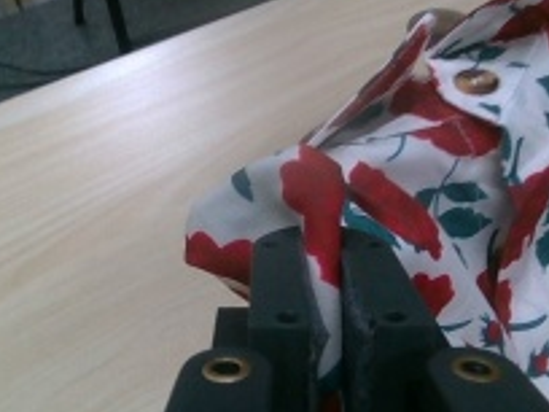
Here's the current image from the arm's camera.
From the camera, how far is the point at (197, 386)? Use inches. approximately 2.7 in
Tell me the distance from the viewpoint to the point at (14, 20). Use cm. approximately 135.6 cm
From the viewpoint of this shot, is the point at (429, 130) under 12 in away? yep
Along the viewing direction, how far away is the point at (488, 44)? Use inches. approximately 7.3 in
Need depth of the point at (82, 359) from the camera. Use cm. approximately 23.2 cm
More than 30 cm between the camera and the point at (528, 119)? nope
